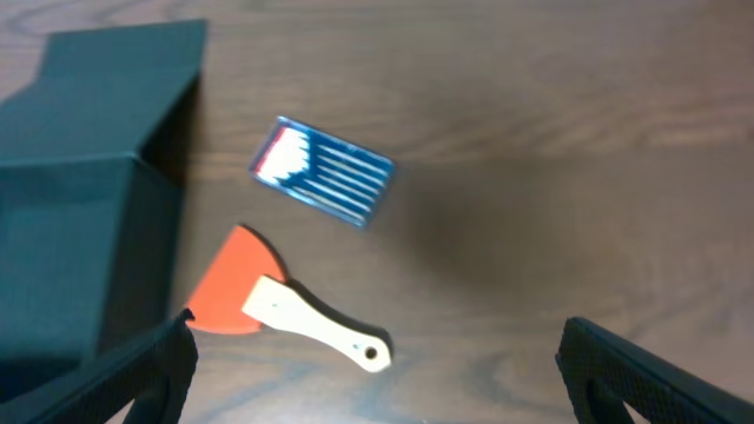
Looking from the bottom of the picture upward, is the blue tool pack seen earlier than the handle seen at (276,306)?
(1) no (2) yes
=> 1
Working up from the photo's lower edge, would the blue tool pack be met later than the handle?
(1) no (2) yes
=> 2
